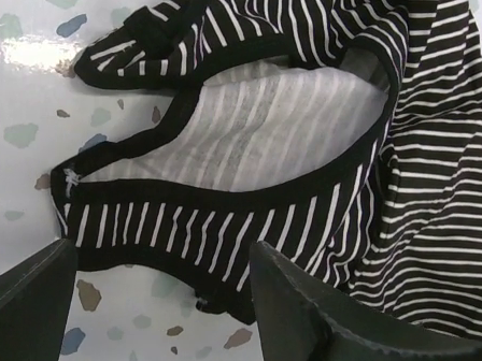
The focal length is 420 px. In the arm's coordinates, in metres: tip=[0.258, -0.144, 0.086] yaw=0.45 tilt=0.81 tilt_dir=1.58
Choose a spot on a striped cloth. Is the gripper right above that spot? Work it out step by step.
Striped cloth: at (394, 219)
Where the gripper would land: (109, 212)
Gap right in the image ≈ 0.167 m
Gap up in the image ≈ -0.013 m
Image right, in the arm's axes = (cos(yaw), sin(yaw)) = (cos(0.45), sin(0.45)) = (0.900, 0.435)
Image up, in the arm's axes = (-sin(yaw), cos(yaw)) = (-0.435, 0.900)
Move = gap right × image right + gap up × image up = 0.167 × (0.900, 0.435) + (-0.013) × (-0.435, 0.900) = (0.156, 0.061) m
New position = tip + move = (0.258, -0.144) + (0.156, 0.061) = (0.414, -0.083) m
Distance to move = √(0.156² + 0.061²) = 0.168 m
Lined up (within 0.02 m)? 0.168 ≥ 0.02, so no
